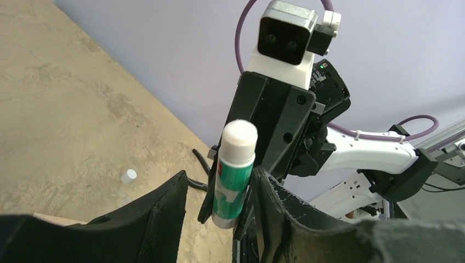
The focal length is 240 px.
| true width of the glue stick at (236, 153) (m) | 0.02 |
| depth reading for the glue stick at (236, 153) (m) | 0.11 |
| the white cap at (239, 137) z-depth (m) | 0.11 |
